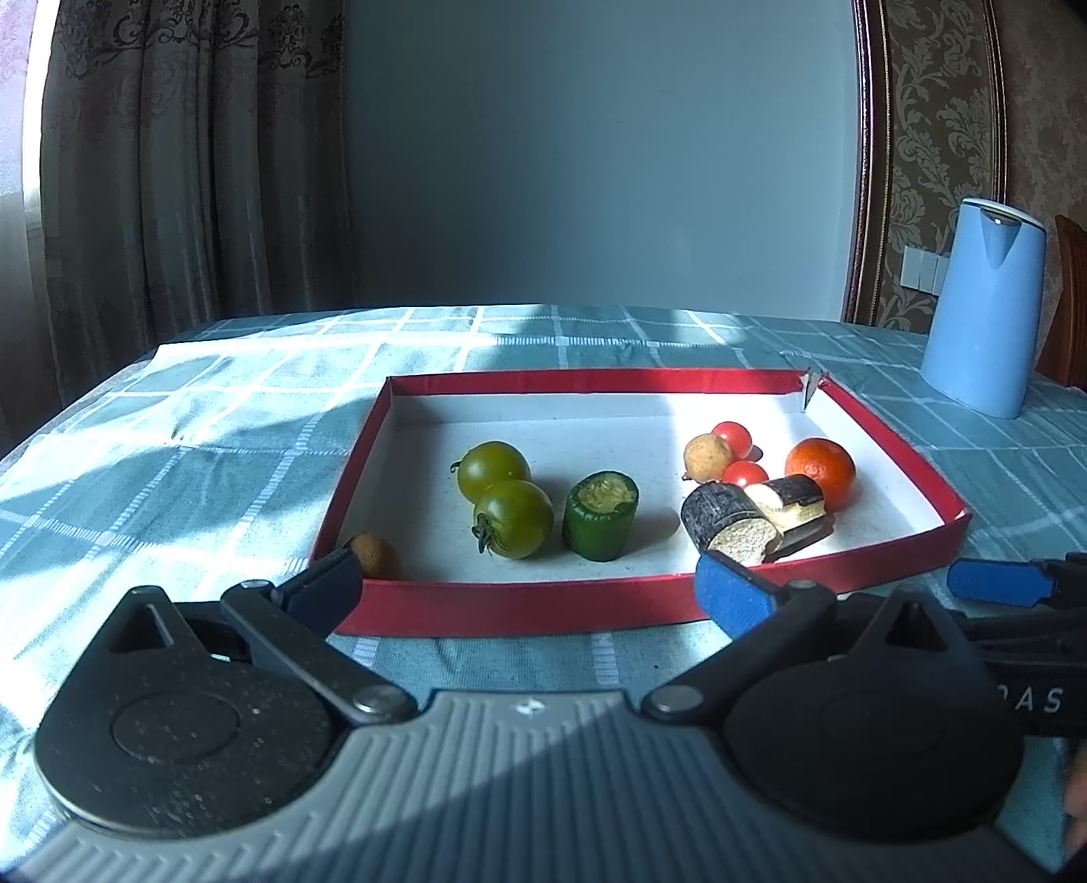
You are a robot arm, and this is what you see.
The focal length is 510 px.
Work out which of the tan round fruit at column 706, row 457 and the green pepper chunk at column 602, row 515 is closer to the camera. green pepper chunk
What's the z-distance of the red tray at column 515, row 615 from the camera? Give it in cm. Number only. 17.3
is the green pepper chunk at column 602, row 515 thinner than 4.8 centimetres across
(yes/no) Yes.
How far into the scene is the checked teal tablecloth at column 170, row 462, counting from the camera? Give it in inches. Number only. 11.1
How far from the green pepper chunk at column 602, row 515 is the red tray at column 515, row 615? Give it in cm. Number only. 5.9
